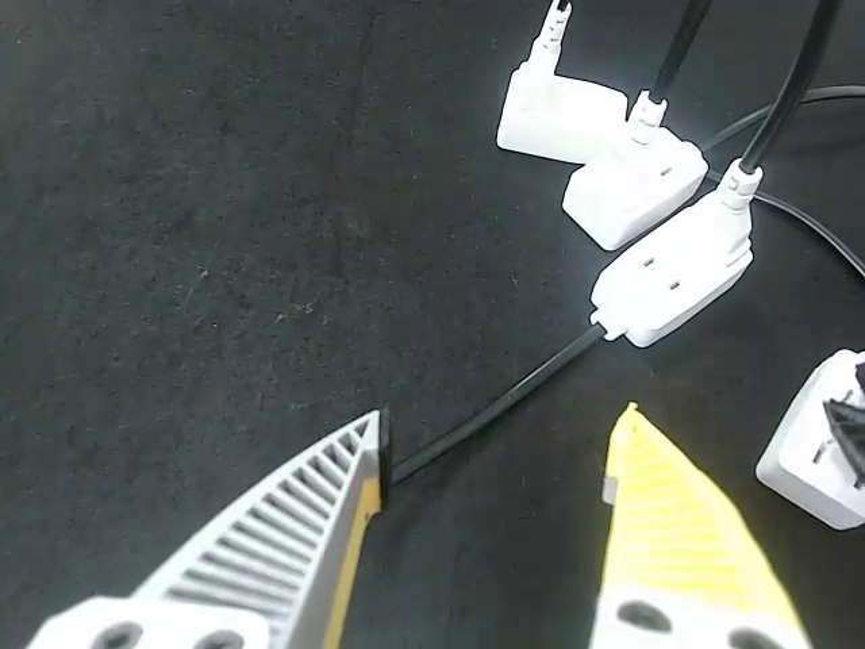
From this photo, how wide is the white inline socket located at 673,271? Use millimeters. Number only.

30

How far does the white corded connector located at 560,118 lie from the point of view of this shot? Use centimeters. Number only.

23.9

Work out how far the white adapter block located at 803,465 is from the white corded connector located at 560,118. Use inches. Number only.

5.7

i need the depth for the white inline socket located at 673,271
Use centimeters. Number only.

20.5

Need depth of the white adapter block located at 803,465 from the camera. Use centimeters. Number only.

17.9

